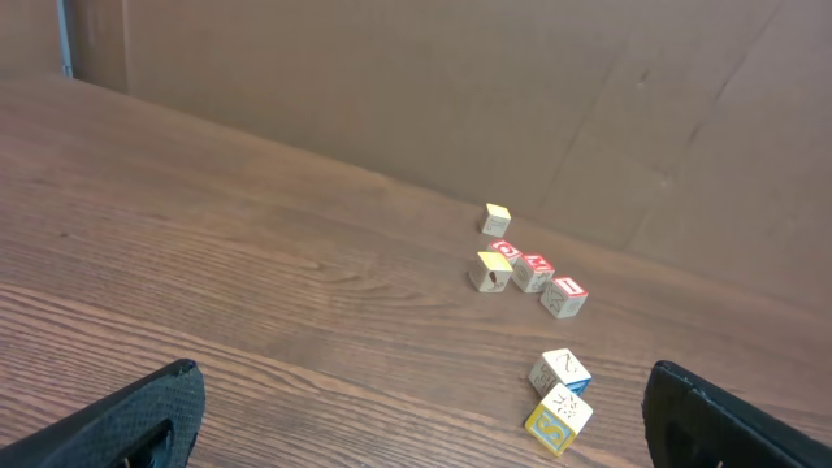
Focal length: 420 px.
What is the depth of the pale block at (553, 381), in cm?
33.6
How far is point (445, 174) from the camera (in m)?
0.621
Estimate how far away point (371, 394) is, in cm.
29.1
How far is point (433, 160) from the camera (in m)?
0.613
